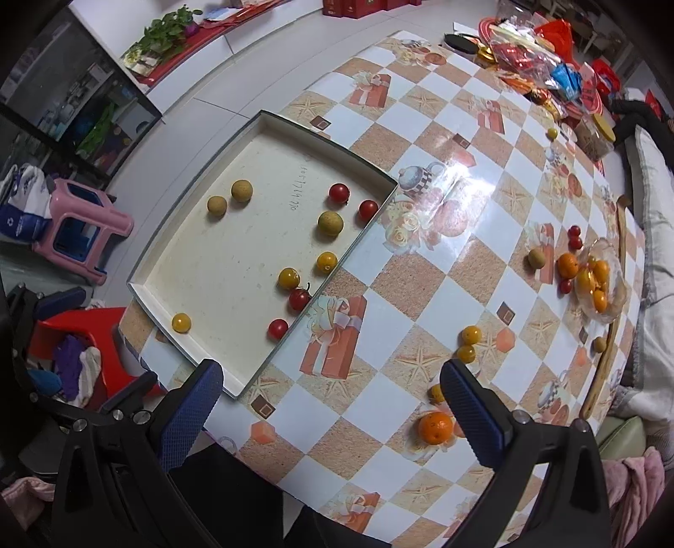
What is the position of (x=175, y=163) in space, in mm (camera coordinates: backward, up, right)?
(-974, 596, -745)

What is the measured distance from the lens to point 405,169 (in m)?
0.296

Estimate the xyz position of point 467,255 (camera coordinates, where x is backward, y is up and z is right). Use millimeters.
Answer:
(-277, 39, 163)

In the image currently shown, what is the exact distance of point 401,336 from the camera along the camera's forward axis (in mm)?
271

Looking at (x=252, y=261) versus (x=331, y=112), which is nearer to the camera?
(x=252, y=261)

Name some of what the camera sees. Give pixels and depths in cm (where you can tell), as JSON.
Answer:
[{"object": "mandarin", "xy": [435, 427], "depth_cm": 22.6}, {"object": "clear glass bowl", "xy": [616, 310]}]

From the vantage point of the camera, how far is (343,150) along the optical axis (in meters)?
0.268

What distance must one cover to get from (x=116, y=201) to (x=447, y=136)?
4.938 ft

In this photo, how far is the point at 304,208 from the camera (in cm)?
29.0

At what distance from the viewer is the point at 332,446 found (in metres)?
0.260

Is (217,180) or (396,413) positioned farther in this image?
(217,180)

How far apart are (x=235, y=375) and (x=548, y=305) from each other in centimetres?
41.3

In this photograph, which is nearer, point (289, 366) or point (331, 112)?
point (289, 366)

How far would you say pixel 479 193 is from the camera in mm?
285

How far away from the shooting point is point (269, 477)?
0.254 meters

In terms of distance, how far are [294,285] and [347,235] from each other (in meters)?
0.081

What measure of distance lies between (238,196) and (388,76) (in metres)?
0.322

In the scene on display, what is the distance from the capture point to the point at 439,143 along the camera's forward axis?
0.980 feet
